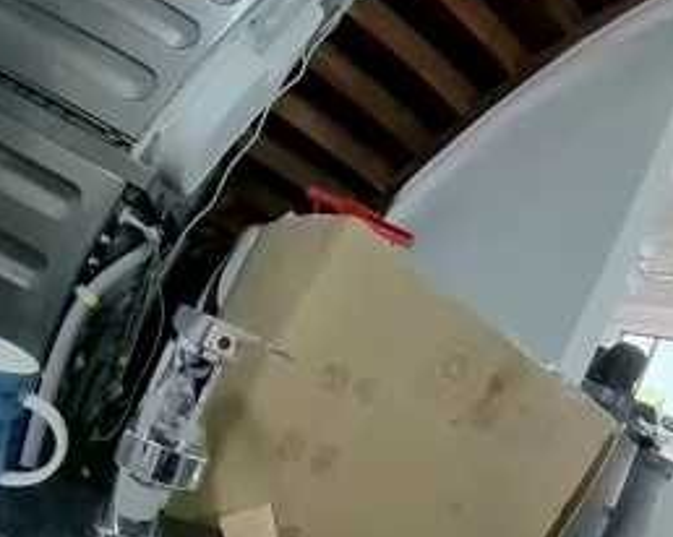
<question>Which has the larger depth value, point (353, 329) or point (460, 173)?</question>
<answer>Point (460, 173).</answer>
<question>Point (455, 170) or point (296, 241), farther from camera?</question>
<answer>Point (455, 170).</answer>
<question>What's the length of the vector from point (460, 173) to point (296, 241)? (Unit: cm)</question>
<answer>159.8 cm.</answer>
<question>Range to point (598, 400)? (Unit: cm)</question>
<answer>89.2 cm.</answer>
